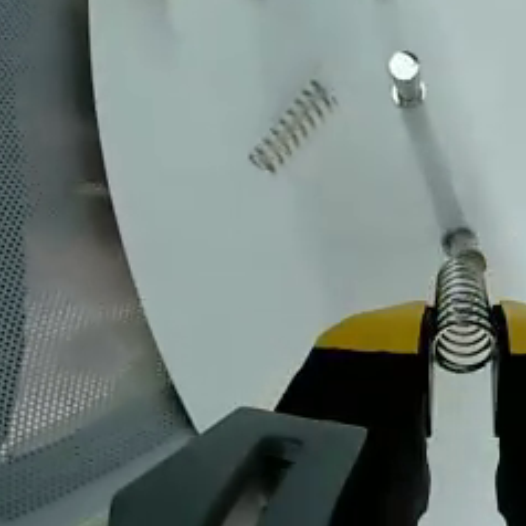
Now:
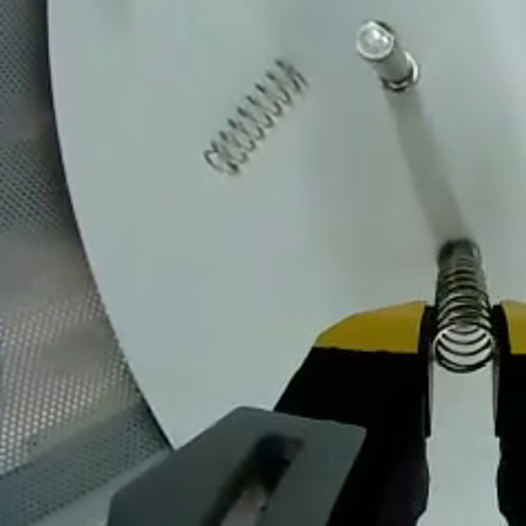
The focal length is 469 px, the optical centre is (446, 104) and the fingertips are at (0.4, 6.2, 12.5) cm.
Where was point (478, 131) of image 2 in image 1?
[479, 151]
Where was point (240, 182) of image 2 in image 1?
[277, 186]
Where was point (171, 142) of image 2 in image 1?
[213, 149]
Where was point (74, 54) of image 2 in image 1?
[118, 70]
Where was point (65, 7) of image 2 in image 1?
[106, 26]
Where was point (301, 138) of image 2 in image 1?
[329, 151]
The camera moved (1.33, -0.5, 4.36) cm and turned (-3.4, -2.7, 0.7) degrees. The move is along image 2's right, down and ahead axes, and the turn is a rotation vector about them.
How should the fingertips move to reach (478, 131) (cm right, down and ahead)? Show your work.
In image 1: (479, 151)
Lens distortion: too large to triangulate
Estimated depth ≈ 18.4 cm
Right of the camera = (x − centre x) × depth / focal length = (478 − 446) × 18.4 / 469 = 1.3 cm
Down from the camera = (y − centre y) × depth / focal length = (131 − 104) × 18.4 / 469 = 1.1 cm
Offset = (right, down, depth) − fingertips = (1.3, 1.1, 18.4) − (0.4, 6.2, 12.5) = (0.9, -5.1, 5.9) cm
Between the fingers? no
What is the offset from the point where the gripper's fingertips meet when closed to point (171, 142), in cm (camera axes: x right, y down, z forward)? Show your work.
In image 1: (213, 149)
Lens distortion: too large to triangulate
Estimated depth ≈ 18.3 cm
Right of the camera ≈ -12.3 cm
Down from the camera ≈ 1.7 cm
Offset = (right, down, depth) − fingertips = (-12.3, 1.7, 18.3) − (0.4, 6.2, 12.5) = (-12.7, -4.5, 5.8) cm
Between the fingers? no
